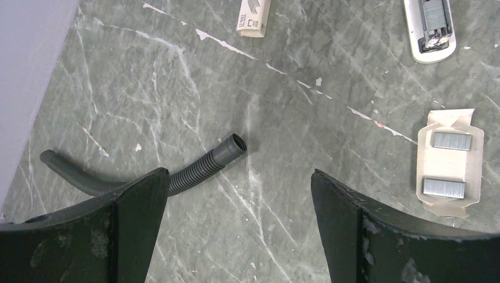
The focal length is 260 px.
- How much further along its pointing direction must the tool tip go to reach the level of the torn card tray near (448,163)? [m]
- 0.035 meters
- State whether the torn card tray near (448,163) appears left or right of the gripper.
- right
